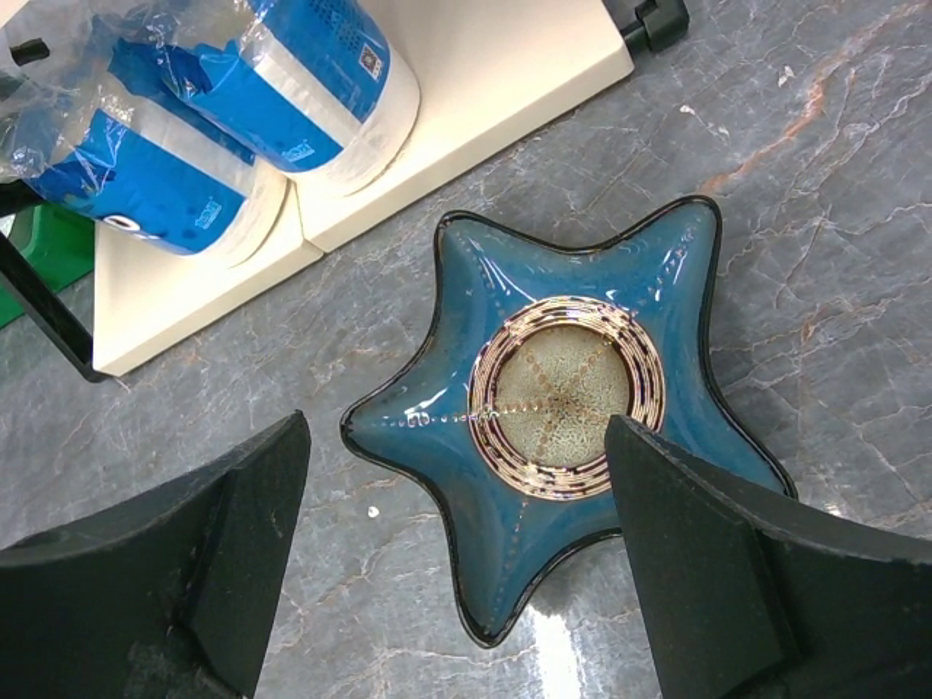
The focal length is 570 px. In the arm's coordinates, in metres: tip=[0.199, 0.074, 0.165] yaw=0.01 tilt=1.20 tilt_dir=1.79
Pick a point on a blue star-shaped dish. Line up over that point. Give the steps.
Blue star-shaped dish: pixel (648, 275)
Where the gripper would land: (609, 469)
Gap right in the picture ≈ 0.033 m
Gap up in the picture ≈ 0.086 m
Picture right, in the arm's axes = (cos(yaw), sin(yaw)) = (cos(0.01), sin(0.01)) = (1.000, 0.010)
Picture up, in the arm's axes = (-sin(yaw), cos(yaw)) = (-0.010, 1.000)
Move = gap right × picture right + gap up × picture up = 0.033 × (1.000, 0.010) + 0.086 × (-0.010, 1.000) = (0.032, 0.086) m
Goal = tip + move = (0.199, 0.074) + (0.032, 0.086) = (0.231, 0.160) m
Distance to move = √(0.032² + 0.086²) = 0.092 m
Lined up already (within 0.02 m)? 0.092 ≥ 0.02, so no
